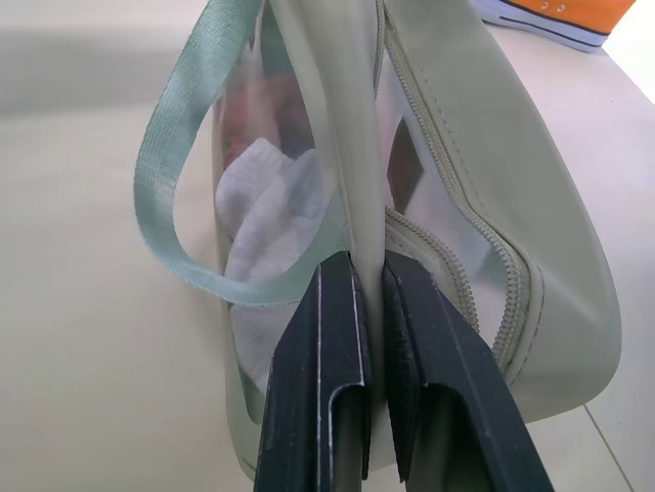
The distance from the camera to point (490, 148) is 4.7 inches.
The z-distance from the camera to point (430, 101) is 4.9 inches.
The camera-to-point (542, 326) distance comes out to 3.5 inches.
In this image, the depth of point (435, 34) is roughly 5.4 inches.
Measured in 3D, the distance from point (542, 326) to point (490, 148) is 2.2 inches.
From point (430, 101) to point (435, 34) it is 1.2 inches.
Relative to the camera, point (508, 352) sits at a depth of 3.4 inches.
